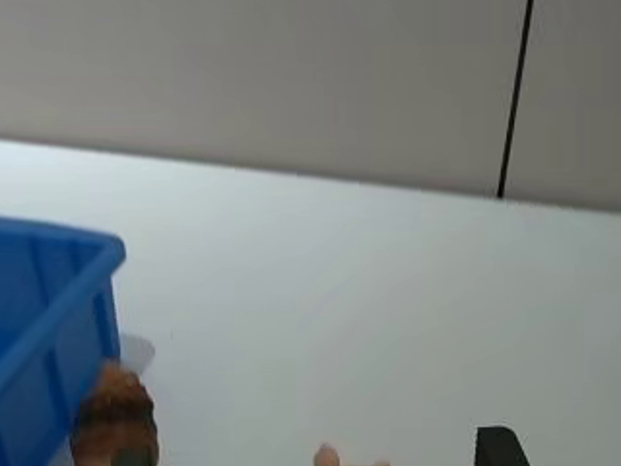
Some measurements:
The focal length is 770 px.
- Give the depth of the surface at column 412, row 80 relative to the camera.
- 55.4 centimetres
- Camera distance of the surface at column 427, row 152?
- 57.8 centimetres
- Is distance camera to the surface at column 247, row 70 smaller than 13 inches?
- no
